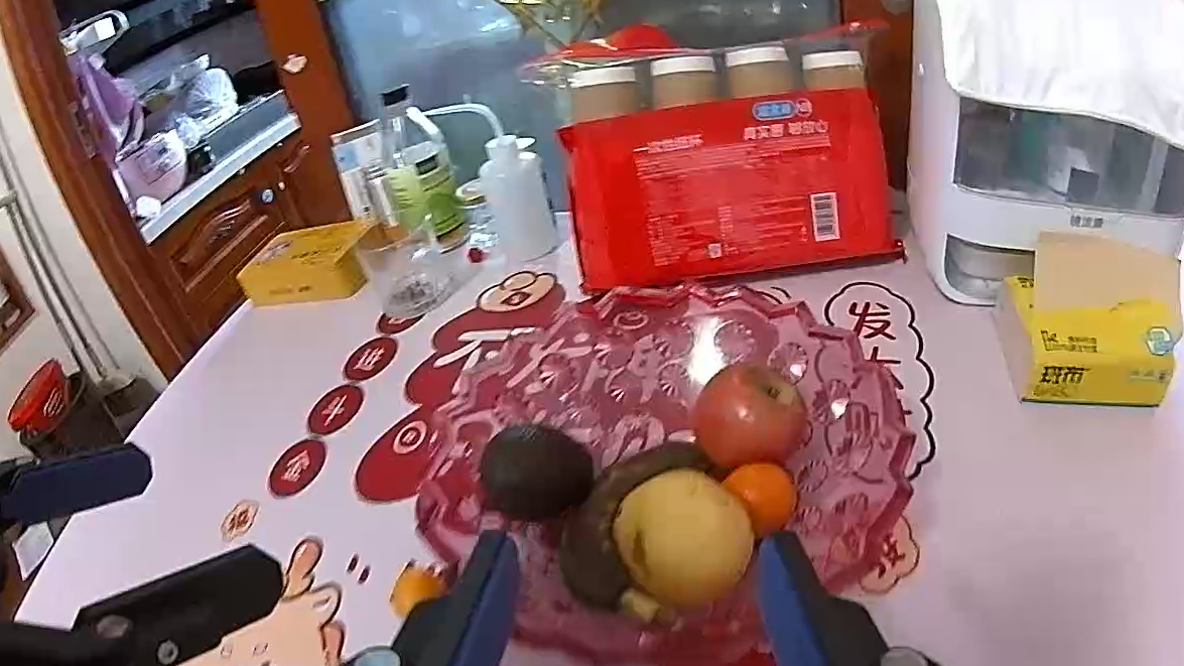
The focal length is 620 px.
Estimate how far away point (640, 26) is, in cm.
48.2
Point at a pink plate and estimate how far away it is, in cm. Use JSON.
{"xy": [615, 371], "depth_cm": 43.2}
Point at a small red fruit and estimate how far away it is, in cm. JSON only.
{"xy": [749, 416], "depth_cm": 34.1}
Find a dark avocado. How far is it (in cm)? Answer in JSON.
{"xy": [536, 472], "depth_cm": 32.3}
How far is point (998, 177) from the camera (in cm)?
38.6
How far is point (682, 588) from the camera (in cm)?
27.4
